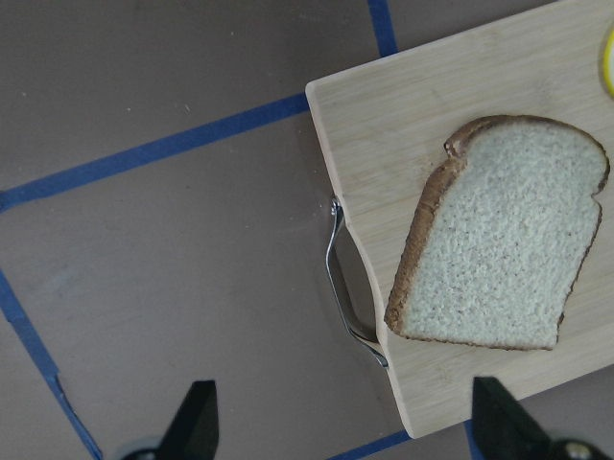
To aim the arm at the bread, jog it 0.096 m right and 0.056 m up.
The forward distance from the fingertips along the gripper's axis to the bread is 0.088 m.
